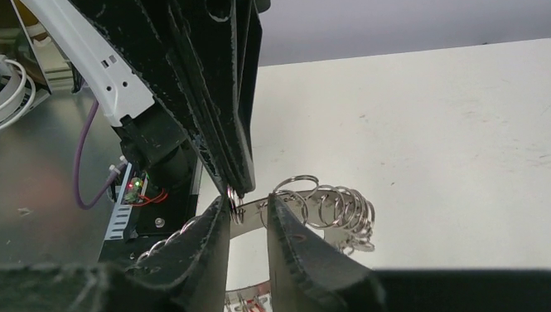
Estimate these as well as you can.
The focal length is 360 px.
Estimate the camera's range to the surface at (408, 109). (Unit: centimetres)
58.0 centimetres
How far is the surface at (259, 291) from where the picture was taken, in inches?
16.0 inches
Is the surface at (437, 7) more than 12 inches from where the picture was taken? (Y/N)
Y
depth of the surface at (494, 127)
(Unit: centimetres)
53.9 centimetres
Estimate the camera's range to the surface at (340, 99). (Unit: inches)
24.1 inches
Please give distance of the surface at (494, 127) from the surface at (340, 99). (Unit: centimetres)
22.7 centimetres
